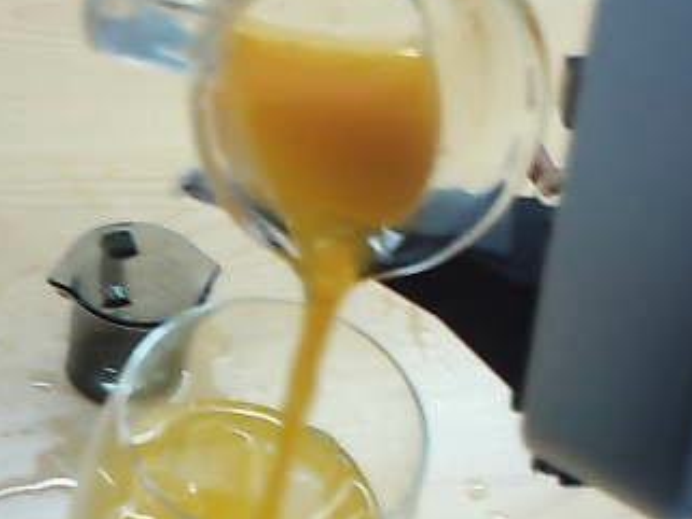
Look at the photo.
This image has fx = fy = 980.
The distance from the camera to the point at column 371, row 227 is 17.7 cm.
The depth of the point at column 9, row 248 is 47.5 cm.
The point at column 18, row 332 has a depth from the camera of 44.1 cm.
